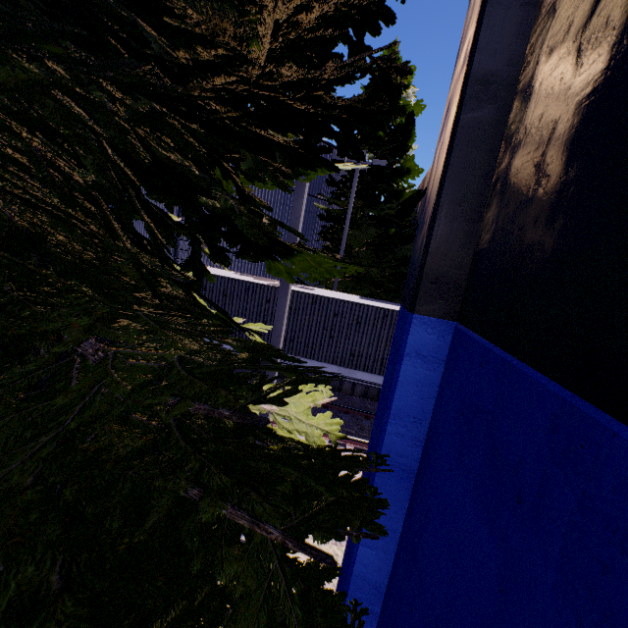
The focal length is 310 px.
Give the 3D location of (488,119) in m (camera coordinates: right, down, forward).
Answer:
(1.72, -1.92, 3.10)

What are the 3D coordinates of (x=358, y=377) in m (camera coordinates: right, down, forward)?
(1.57, 2.23, 11.05)

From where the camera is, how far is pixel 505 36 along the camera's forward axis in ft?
9.77

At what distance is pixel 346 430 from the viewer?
10672 mm

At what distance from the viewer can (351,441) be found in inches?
374

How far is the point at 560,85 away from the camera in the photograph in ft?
7.14

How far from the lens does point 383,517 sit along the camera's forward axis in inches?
154

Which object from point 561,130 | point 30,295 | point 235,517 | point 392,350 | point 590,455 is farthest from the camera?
point 392,350

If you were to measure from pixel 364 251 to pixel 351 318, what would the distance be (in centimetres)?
700

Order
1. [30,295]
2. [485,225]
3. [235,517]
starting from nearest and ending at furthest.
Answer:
[235,517] → [30,295] → [485,225]

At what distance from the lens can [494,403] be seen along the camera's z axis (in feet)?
7.23

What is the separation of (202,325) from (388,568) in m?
4.05

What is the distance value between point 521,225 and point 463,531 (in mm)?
2280

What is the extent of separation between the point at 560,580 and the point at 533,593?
229 mm

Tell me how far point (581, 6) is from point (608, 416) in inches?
106

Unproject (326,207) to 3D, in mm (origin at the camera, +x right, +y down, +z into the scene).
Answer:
(712, -6177, 18219)

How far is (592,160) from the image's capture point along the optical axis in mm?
1674

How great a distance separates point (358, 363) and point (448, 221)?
27.3 ft

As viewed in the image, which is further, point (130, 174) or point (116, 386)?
point (130, 174)

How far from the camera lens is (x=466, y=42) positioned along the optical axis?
3363 mm

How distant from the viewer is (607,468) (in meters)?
1.21

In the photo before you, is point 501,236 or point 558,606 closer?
point 558,606

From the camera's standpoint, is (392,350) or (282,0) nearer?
(282,0)
